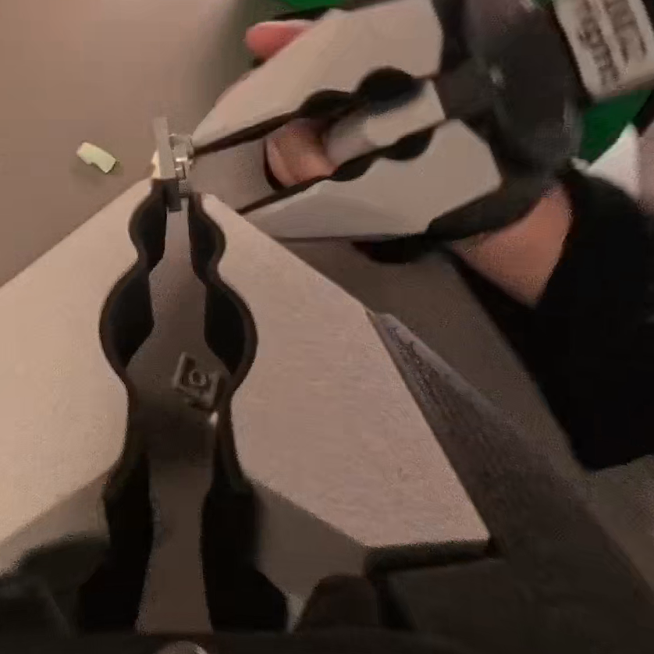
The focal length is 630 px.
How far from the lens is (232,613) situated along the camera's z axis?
197mm

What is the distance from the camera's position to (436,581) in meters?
0.069

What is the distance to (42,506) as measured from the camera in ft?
0.213

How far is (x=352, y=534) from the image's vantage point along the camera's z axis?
0.070 metres

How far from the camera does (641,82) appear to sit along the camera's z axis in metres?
0.231

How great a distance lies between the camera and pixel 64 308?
8.9cm

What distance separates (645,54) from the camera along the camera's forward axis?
0.735 feet

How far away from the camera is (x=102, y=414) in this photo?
7.6 centimetres
